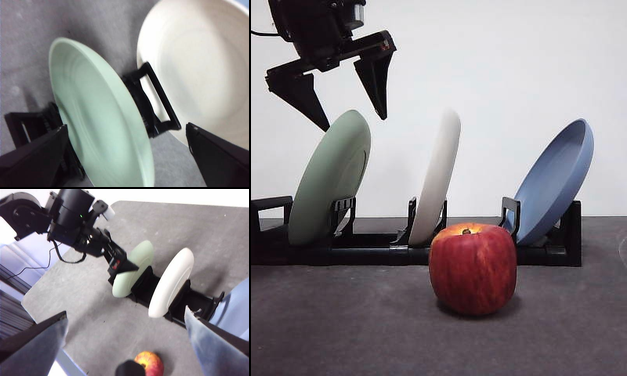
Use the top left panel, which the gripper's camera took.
(1) Please find the distance between the plate at pixel (101, 124) and the gripper's fingertips.
Solution: about 9.5 cm
